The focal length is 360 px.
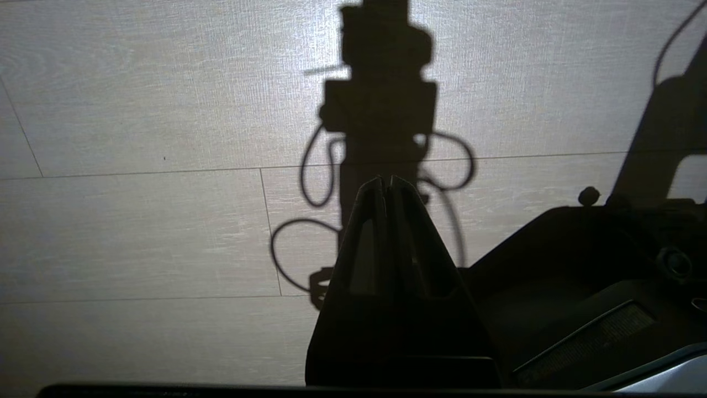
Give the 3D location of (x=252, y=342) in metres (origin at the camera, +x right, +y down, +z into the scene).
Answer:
(-0.158, 0.217, 0.558)

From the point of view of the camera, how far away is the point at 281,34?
383mm

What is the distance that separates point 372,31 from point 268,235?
0.918ft

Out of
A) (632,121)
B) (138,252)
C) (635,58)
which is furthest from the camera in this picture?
(138,252)

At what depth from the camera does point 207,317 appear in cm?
54.0

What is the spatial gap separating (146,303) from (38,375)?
0.277 metres

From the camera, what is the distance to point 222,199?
46.1 cm

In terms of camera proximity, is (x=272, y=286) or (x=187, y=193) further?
(x=272, y=286)

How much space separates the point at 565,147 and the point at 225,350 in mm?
565

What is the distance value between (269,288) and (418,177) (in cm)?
26.4

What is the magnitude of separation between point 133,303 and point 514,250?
0.559m

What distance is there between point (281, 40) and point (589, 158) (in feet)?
1.265

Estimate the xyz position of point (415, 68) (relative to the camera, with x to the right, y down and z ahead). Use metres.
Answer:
(0.069, -0.149, 0.395)

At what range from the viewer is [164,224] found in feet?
1.569

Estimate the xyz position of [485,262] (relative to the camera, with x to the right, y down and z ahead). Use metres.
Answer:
(0.182, 0.082, 0.491)

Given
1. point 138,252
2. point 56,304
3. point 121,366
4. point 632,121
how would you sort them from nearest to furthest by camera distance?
1. point 632,121
2. point 138,252
3. point 56,304
4. point 121,366

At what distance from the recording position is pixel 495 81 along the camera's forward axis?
0.398 m

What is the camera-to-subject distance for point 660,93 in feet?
1.309

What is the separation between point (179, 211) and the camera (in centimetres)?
47.0

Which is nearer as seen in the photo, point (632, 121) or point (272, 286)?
point (632, 121)

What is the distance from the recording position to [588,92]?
40.1 centimetres

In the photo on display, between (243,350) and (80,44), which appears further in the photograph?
(243,350)

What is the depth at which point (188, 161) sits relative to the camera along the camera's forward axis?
0.441 metres
